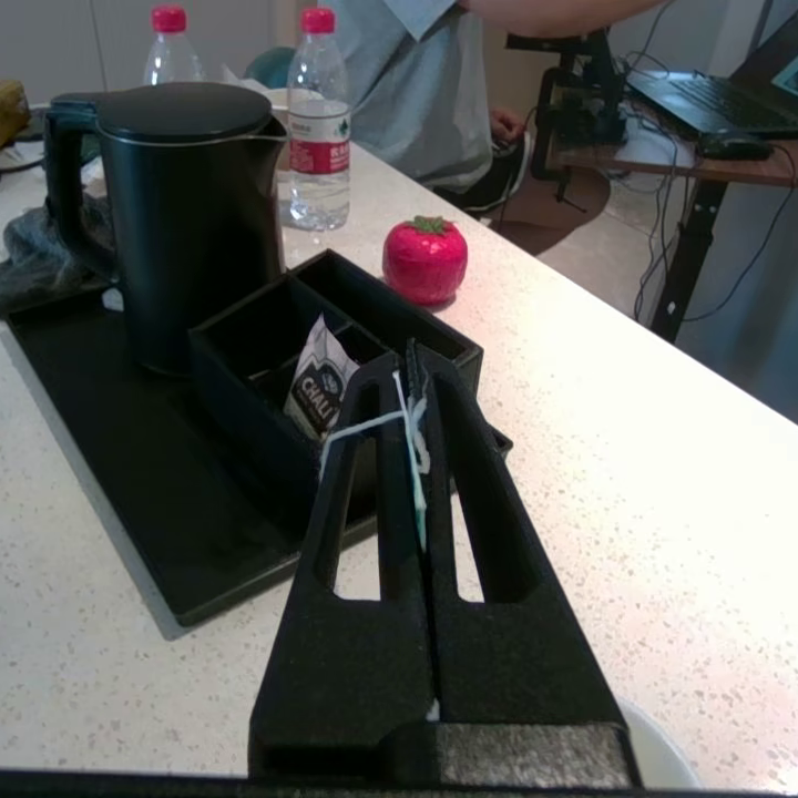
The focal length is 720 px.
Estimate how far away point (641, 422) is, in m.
0.515
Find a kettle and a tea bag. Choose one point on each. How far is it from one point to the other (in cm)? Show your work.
Kettle: pixel (193, 136), depth ~ 44.5 cm
Tea bag: pixel (326, 367), depth ~ 42.9 cm
Gap across the image ~ 16.7 cm
Depth gap = 44.5 - 42.9 = 1.6 cm
Straight-line distance = sqrt(gap across the image**2 + depth gap**2) = sqrt(16.7**2 + 1.6**2) = 16.8 cm
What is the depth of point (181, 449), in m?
0.486
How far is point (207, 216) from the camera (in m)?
0.478
